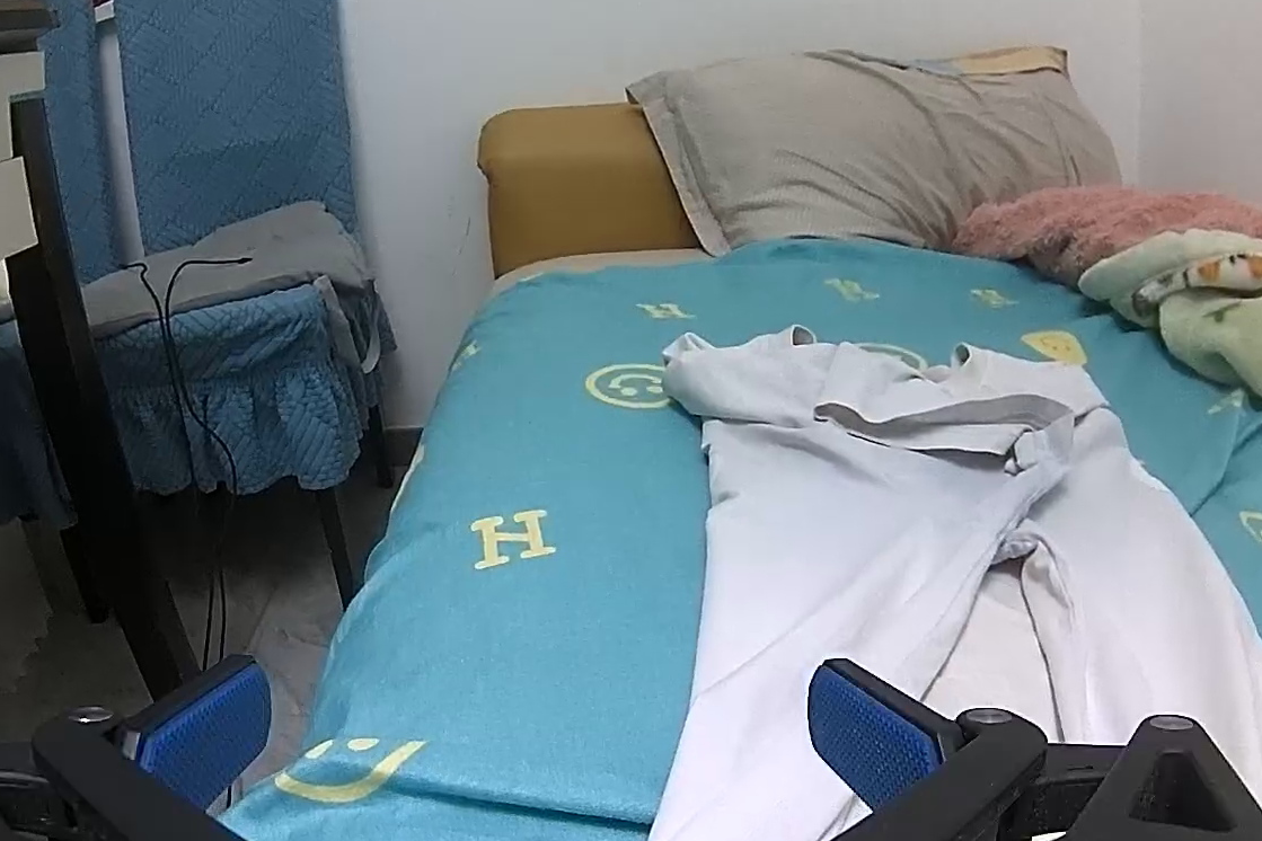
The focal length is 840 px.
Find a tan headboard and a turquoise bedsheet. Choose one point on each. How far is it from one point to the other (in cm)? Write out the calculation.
Tan headboard: pixel (574, 178), depth ~ 104.9 cm
Turquoise bedsheet: pixel (505, 688), depth ~ 34.4 cm
Gap in the image plane ~ 46.5 cm
Depth gap = 104.9 - 34.4 = 70.5 cm
Straight-line distance = sqrt(gap in the image plane**2 + depth gap**2) = sqrt(46.5**2 + 70.5**2) = 84.5 cm
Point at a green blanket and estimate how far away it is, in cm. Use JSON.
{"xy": [1232, 316], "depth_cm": 54.5}
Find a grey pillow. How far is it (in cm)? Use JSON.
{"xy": [837, 143], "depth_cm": 93.9}
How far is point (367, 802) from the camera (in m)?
0.295
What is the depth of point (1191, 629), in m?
0.291
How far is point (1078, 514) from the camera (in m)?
0.391
